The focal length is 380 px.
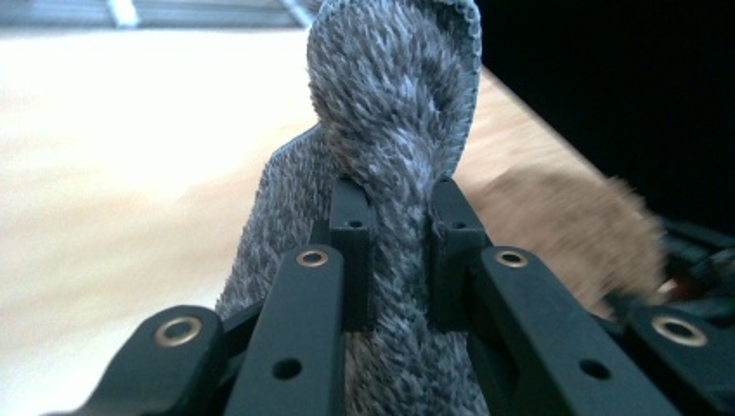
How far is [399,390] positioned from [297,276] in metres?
0.04

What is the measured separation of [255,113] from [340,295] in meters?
0.33

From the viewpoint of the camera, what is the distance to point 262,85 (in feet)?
1.28

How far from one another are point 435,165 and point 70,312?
0.733 feet

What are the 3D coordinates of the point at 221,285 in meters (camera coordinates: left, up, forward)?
(0.096, -0.050, 0.246)

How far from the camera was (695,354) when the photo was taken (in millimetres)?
55

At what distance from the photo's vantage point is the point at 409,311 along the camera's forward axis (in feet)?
0.29

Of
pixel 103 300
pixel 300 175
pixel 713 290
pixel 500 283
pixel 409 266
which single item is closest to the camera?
pixel 500 283

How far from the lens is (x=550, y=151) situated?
0.50 metres

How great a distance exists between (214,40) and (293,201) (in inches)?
14.39

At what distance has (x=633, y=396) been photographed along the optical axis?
0.152ft

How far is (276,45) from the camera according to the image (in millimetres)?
445

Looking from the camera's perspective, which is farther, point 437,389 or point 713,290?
point 713,290

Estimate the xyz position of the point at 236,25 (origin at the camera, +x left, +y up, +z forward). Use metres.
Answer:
(0.157, 0.219, 0.448)

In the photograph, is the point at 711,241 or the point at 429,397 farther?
the point at 711,241

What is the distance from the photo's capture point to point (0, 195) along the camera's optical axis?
0.24 m

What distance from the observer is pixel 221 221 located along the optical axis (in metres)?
0.28

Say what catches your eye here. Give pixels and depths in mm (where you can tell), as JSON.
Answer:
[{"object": "cloth", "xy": [390, 104], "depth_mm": 100}, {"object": "plush toy", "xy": [564, 234]}]
